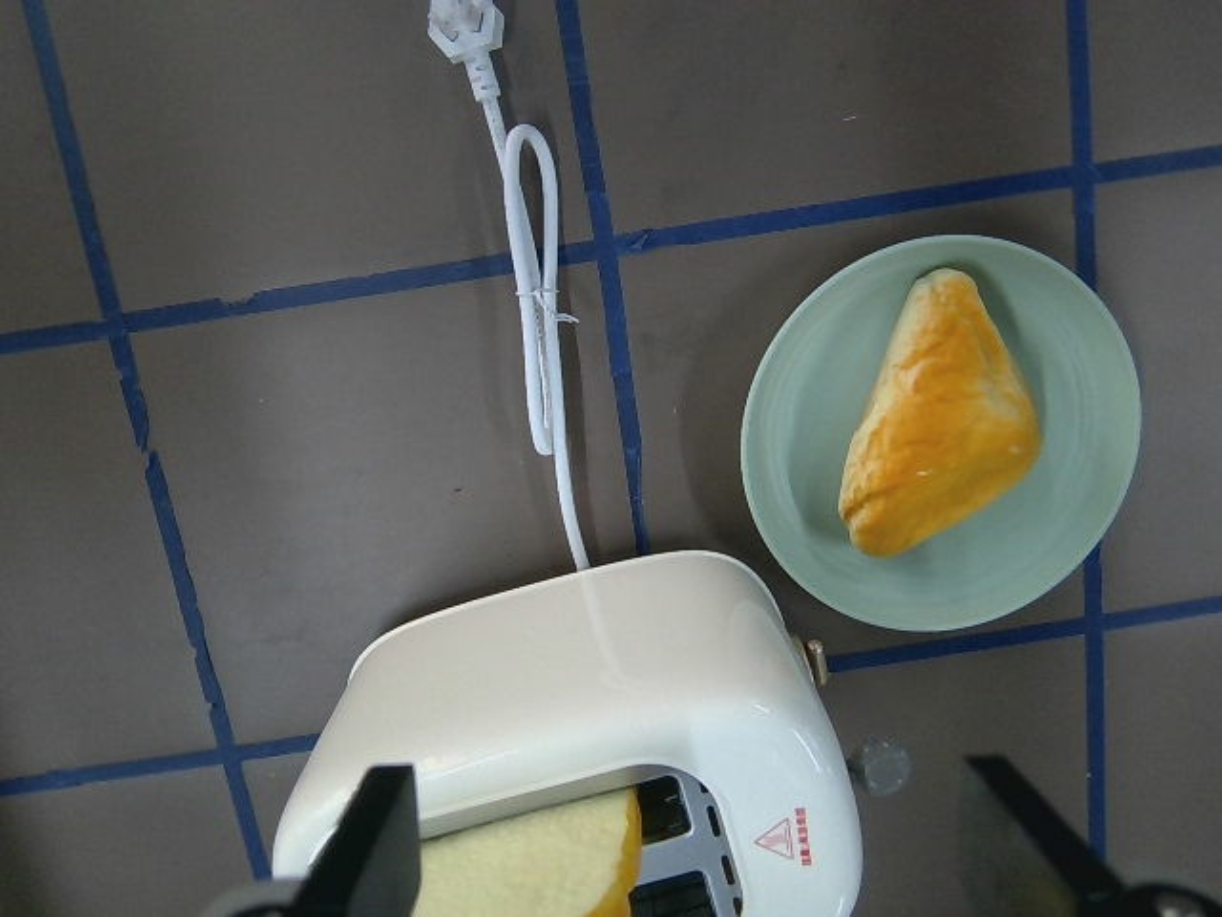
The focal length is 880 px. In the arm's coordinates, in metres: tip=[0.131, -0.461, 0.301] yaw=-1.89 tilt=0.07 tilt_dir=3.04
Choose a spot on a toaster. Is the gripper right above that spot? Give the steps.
Toaster: at (573, 688)
Where the gripper would land: (630, 474)
Offset right in the picture ≈ -0.027 m
Offset up in the picture ≈ -0.063 m
Picture right, in the arm's axes = (cos(yaw), sin(yaw)) = (cos(-1.89), sin(-1.89)) = (-0.314, -0.949)
Picture up, in the arm's axes = (-sin(yaw), cos(yaw)) = (0.949, -0.314)
Move = offset right * picture right + offset up * picture up = -0.027 * (-0.314, -0.949) + (-0.063) * (0.949, -0.314) = (-0.051, 0.045) m
Goal = tip + move = (0.131, -0.461) + (-0.051, 0.045) = (0.080, -0.416) m
Distance to move = sqrt((-0.051)^2 + 0.045^2) = 0.068 m
Lined up (within 0.02 m)? 0.068 >= 0.02, so no
